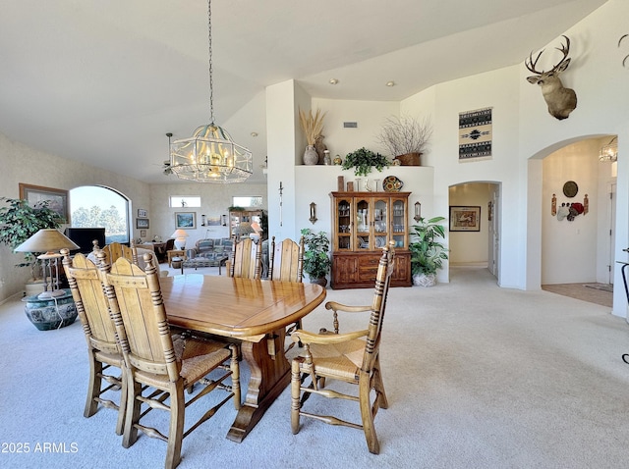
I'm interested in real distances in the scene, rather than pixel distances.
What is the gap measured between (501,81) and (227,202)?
8466 millimetres

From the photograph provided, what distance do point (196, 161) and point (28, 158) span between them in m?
4.77

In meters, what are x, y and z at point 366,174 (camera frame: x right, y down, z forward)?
(0.98, -1.15, 5.30)

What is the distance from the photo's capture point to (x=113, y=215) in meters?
7.95

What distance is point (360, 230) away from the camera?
17.3 ft

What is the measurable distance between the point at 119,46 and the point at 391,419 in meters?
4.72

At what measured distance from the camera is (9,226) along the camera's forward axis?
4062mm

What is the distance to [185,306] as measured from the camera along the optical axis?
1.88 metres

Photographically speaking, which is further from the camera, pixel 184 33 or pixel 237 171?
pixel 184 33

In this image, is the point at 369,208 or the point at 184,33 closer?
the point at 184,33

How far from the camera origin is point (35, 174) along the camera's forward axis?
5086 millimetres

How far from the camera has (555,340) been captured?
2895 millimetres

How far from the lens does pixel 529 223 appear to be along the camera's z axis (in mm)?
4895

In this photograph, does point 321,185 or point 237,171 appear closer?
point 237,171

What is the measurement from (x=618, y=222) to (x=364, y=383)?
4.30m

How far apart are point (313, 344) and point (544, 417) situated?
1.56 meters

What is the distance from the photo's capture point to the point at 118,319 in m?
1.45

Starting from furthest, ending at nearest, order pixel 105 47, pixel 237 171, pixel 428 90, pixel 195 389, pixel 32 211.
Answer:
pixel 428 90
pixel 32 211
pixel 105 47
pixel 237 171
pixel 195 389

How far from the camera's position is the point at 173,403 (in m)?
1.45

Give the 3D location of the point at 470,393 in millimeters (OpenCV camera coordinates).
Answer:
(1139, 1167, 2043)

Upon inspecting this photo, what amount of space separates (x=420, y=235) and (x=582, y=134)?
106 inches

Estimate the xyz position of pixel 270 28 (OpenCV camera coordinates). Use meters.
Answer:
(-0.54, -2.54, 3.45)

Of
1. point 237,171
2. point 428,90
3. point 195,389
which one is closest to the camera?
point 195,389
